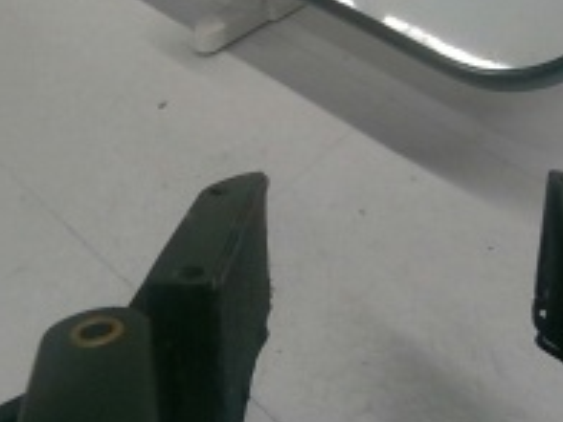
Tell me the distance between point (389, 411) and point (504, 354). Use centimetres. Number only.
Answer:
2.9
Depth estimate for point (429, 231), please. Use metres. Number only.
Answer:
0.157
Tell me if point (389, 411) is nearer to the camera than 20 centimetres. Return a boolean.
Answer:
True
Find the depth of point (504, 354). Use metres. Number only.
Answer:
0.135
